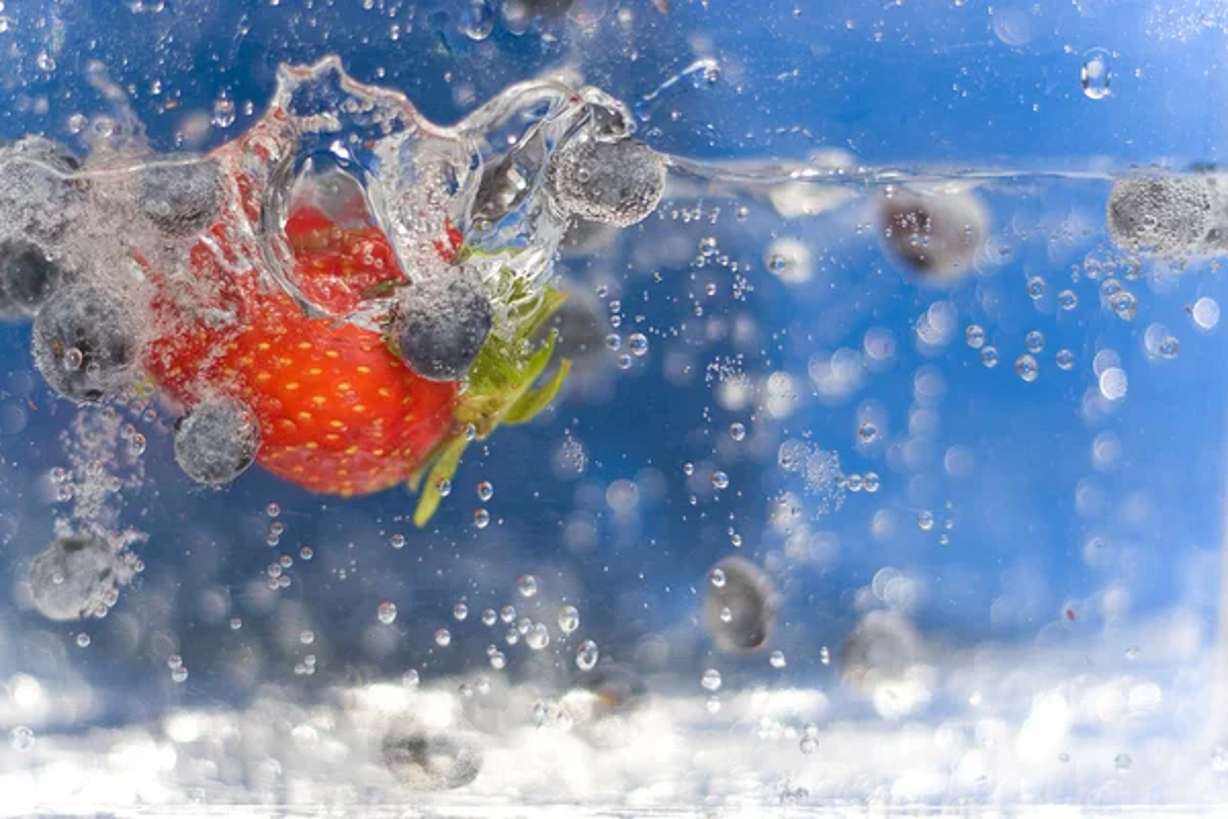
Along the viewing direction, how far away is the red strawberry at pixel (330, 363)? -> 19.6 cm
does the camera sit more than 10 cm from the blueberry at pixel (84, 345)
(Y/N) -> Y
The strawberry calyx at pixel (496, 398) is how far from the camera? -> 21.0 cm
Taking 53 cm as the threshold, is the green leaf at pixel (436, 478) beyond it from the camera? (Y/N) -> N
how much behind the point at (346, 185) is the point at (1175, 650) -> 3.8 cm
